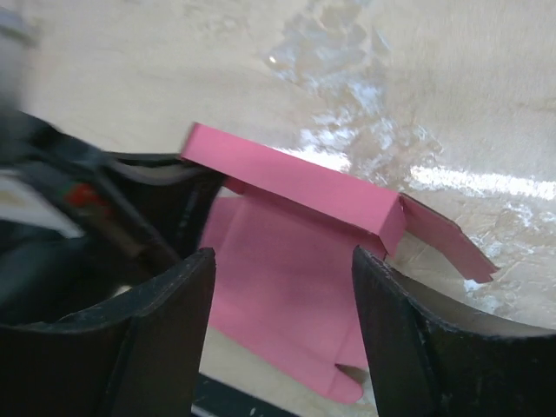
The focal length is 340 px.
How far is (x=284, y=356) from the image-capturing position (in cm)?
24.3

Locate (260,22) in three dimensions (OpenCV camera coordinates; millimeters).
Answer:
(-20, -157, 278)

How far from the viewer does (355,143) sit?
0.243 m

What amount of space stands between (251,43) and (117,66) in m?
0.154

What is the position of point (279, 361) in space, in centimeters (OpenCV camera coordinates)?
(-0.4, 10.6, 24.4)

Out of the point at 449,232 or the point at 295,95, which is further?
the point at 295,95

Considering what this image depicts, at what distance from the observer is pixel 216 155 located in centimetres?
19.3

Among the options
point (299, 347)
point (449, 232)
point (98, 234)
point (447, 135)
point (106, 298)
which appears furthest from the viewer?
point (299, 347)

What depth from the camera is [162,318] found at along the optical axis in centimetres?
8.7

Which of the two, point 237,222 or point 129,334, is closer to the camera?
point 129,334

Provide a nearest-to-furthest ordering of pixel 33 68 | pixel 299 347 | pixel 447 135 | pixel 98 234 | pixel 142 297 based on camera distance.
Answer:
1. pixel 142 297
2. pixel 98 234
3. pixel 447 135
4. pixel 299 347
5. pixel 33 68

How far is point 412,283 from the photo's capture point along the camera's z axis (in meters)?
0.100

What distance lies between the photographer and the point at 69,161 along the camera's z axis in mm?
122

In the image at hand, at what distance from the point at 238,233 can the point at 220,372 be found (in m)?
0.115

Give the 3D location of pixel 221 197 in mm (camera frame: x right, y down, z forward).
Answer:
(-51, -13, 279)

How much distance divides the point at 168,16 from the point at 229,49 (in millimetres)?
82

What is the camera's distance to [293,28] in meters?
0.266

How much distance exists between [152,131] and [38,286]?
21.9 cm

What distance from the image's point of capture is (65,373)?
5.3 centimetres

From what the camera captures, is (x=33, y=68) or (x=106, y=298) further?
(x=33, y=68)

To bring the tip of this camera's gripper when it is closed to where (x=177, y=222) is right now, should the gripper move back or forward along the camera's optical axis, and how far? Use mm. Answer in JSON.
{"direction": "forward", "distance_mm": 45}

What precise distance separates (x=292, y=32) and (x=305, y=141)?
0.289 feet

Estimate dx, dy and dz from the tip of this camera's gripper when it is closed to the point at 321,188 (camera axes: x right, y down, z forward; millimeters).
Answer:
(19, -30, 19)

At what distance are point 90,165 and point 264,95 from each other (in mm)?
178

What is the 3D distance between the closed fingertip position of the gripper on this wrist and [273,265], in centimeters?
11.2

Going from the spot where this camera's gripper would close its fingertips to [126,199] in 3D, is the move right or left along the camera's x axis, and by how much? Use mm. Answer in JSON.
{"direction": "left", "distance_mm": 69}

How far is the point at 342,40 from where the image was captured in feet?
0.820
